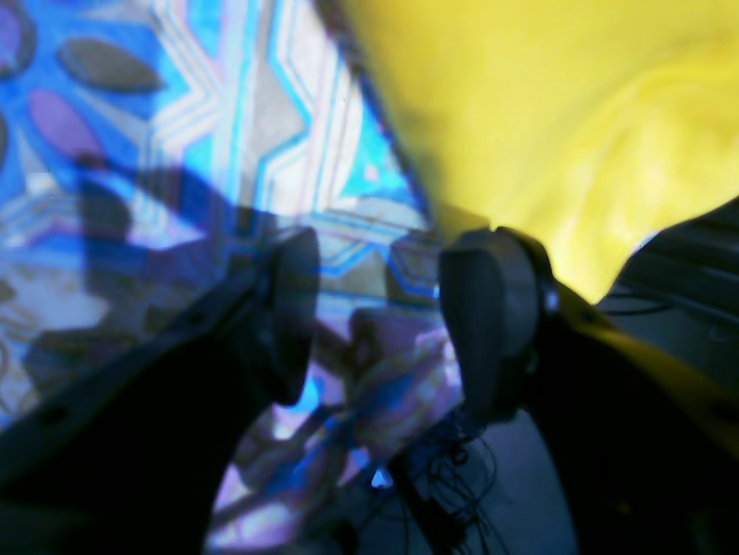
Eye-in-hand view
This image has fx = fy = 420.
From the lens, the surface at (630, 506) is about 6 cm away.
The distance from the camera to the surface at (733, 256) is 20 cm.
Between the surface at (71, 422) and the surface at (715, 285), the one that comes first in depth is the surface at (71, 422).
